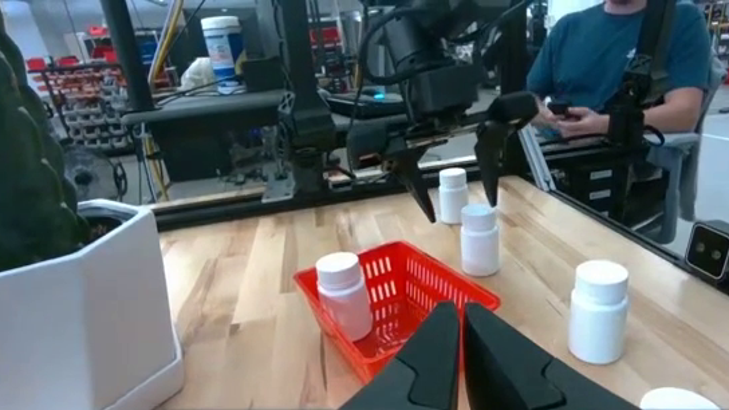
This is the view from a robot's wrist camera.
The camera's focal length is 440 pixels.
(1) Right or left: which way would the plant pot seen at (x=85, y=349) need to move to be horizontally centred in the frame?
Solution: Right
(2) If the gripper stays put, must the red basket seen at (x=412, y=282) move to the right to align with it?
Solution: Yes
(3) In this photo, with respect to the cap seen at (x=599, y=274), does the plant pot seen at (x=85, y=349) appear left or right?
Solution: Left
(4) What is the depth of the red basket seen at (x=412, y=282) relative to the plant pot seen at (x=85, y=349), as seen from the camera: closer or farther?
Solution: Farther
